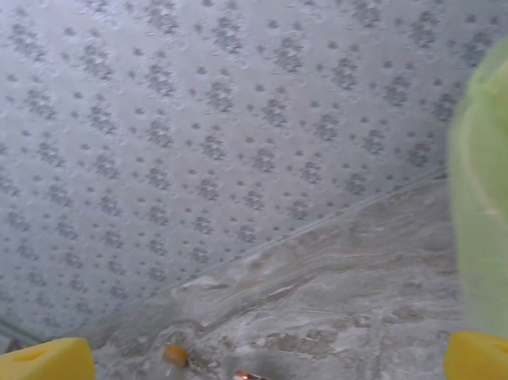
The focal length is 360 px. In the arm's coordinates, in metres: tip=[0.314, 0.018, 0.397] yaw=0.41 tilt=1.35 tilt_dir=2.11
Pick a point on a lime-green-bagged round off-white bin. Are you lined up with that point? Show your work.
Lime-green-bagged round off-white bin: pixel (503, 132)
Where the gripper would land if lowered straight down: below the picture
Gap right in the picture ~ 0.127 m
Gap up in the picture ~ 0.168 m
Picture right, in the arm's axes = (cos(yaw), sin(yaw)) = (cos(0.41), sin(0.41)) = (0.917, 0.399)
Picture up, in the arm's axes = (-sin(yaw), cos(yaw)) = (-0.399, 0.917)
Move = gap right * picture right + gap up * picture up = 0.127 * (0.917, 0.399) + 0.168 * (-0.399, 0.917) = (0.049, 0.205) m
Goal = tip + move = (0.314, 0.018) + (0.049, 0.205) = (0.363, 0.223) m
Length of the move = sqrt(0.049**2 + 0.205**2) = 0.211 m
Lined up (within 0.02 m)? 0.211 >= 0.02, so no
